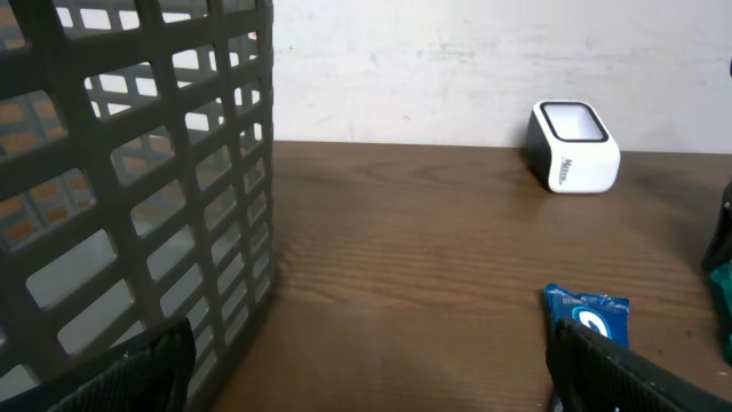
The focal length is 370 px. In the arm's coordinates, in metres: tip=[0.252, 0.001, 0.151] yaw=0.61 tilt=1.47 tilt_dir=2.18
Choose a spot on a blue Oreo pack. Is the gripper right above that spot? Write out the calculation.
Blue Oreo pack: pixel (601, 310)
Going straight down, the gripper lands: below the image
Offset right in the image ≈ 0.182 m
Offset up in the image ≈ 0.136 m
Image right, in the arm's axes = (cos(yaw), sin(yaw)) = (cos(0.61), sin(0.61)) = (0.820, 0.573)
Image up, in the arm's axes = (-sin(yaw), cos(yaw)) = (-0.573, 0.820)
Move = offset right × image right + offset up × image up = 0.182 × (0.820, 0.573) + 0.136 × (-0.573, 0.820) = (0.071, 0.216) m
Goal = tip + move = (0.252, 0.001) + (0.071, 0.216) = (0.323, 0.217) m
Distance to move = √(0.071² + 0.216²) = 0.227 m
Lined up (within 0.02 m)? 0.227 ≥ 0.02, so no
